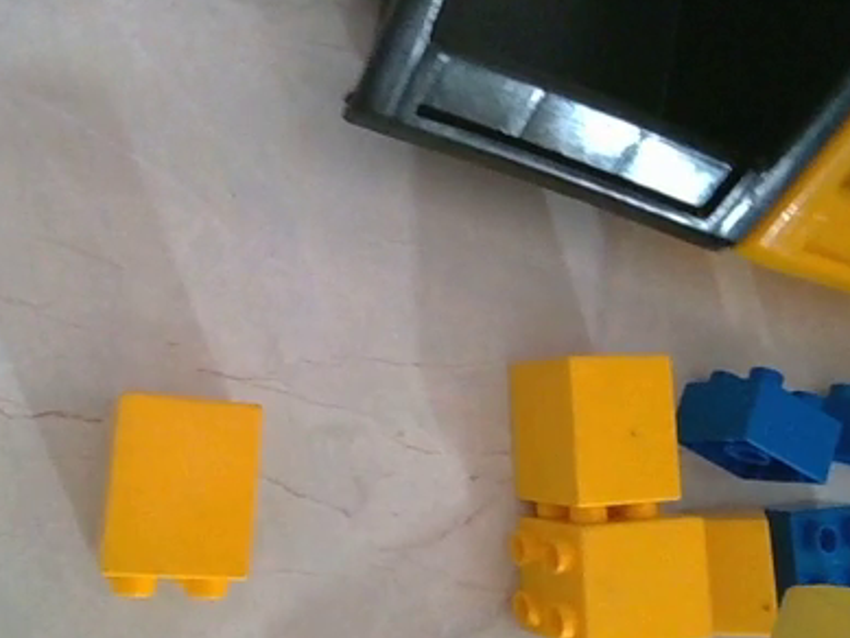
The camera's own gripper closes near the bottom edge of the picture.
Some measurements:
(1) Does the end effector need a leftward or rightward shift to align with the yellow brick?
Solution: left
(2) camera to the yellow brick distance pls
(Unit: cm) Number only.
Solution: 18.4
